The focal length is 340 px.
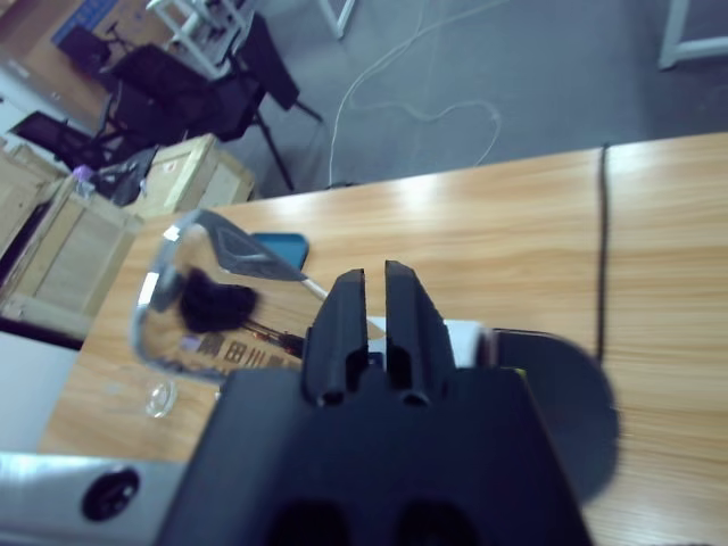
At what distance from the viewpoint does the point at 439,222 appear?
50.3 cm

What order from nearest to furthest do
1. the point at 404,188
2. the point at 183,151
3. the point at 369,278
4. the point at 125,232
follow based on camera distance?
the point at 369,278 < the point at 404,188 < the point at 125,232 < the point at 183,151

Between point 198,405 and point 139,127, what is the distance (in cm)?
184.0

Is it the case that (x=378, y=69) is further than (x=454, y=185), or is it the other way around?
(x=378, y=69)

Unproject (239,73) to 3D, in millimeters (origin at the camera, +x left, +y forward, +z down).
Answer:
(644, 1614, -1036)

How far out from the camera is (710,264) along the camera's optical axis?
1.108ft

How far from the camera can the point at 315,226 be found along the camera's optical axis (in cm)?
61.1

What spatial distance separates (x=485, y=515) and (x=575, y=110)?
177.1 cm

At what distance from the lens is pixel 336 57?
2.449 metres

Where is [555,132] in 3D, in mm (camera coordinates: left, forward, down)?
(-756, 1397, -649)

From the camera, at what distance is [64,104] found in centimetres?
290.4

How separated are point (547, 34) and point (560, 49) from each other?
0.494 ft

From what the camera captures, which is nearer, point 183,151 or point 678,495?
point 678,495

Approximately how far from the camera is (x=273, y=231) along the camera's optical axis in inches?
25.85

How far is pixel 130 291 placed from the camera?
78.0 cm

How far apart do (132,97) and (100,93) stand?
2.176 meters

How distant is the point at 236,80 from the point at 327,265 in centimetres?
168.3

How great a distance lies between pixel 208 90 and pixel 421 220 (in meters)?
1.708

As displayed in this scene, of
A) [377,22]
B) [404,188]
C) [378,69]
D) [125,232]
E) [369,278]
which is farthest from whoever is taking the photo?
[377,22]

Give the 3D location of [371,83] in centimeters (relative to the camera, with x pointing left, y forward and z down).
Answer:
(1.3, 211.5, -128.7)

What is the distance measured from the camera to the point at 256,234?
657 mm

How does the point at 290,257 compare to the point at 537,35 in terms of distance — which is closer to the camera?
the point at 290,257

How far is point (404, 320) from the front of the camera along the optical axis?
3.26 inches
